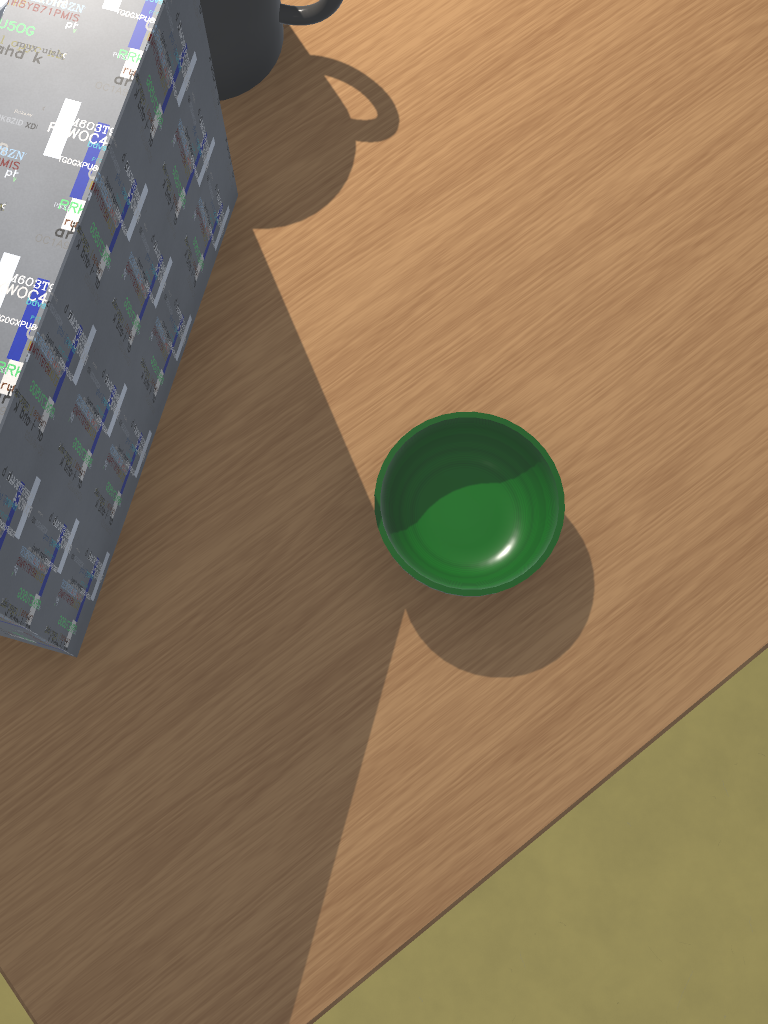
1. Report the depth value at the bowl near 469,503. [inches] Digits only.
23.8
2. Of the surface at 419,92 and the surface at 682,729, is the latter farther from the camera? True or false?
True
3. Please compute the straight-line distance between the surface at 158,382 and the bowl near 469,503. [inches] Digits only.
6.6
4. the surface at 195,299 further than 57 inches from cam
True or false?
False
5. How far off is the surface at 440,518 from whoever took this picture in inches? Digits only.
23.7
6. Which one's further back, the surface at 109,378 or the surface at 630,975?
surface at 630,975
7. Depth to the surface at 158,382, please. [inches] Digits only.
23.4
8. Between the surface at 682,729 and the surface at 630,975, what's the distance in inches? Digits only.
9.9
